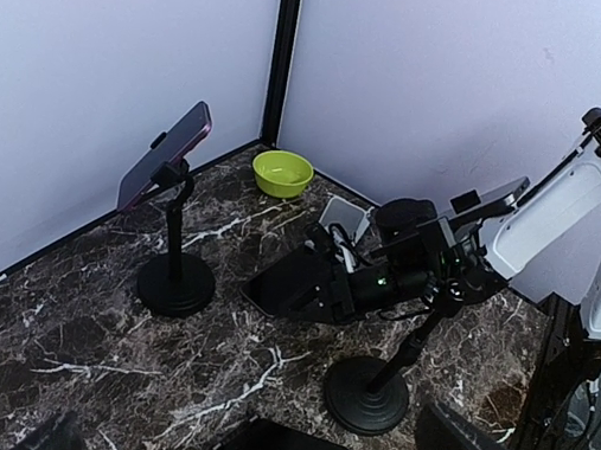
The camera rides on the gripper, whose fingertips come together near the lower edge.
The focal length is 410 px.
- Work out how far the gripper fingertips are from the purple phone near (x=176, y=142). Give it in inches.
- ~14.7 in
